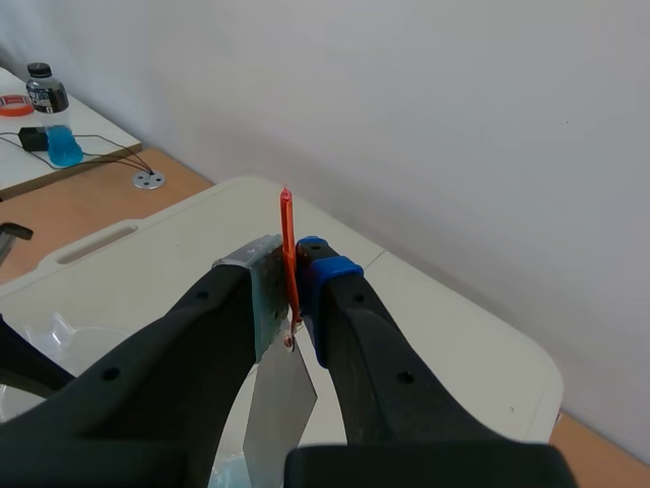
Relative to the camera, the point at (145, 244) sits at a depth of 50.7 cm.
The range from the camera to the point at (497, 153) is 55.2 cm.
The depth of the point at (345, 145) is 69.8 cm.
The distance between the lens and the point at (616, 140) is 46.4 cm.
Of the two, the point at (440, 126) and the point at (155, 141), the one nearest the camera is the point at (440, 126).
